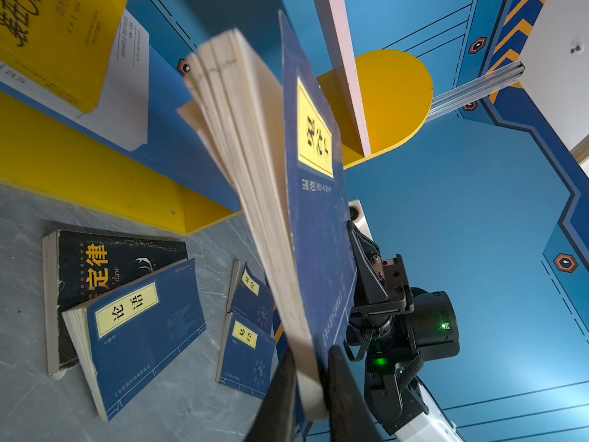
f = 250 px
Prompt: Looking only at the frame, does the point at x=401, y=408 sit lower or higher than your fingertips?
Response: lower

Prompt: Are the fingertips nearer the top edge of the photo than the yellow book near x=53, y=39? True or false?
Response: false

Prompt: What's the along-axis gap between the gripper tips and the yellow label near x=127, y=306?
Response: approx. 19.2 cm

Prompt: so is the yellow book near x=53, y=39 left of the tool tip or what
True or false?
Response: true

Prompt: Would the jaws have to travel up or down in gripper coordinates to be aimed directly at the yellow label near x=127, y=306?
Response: down

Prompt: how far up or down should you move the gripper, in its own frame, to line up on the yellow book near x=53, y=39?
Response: up 11.8 cm

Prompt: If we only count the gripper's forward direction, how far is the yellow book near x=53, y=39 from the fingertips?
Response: approx. 18.0 cm

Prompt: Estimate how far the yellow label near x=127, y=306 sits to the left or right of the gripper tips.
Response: left 24.6 cm

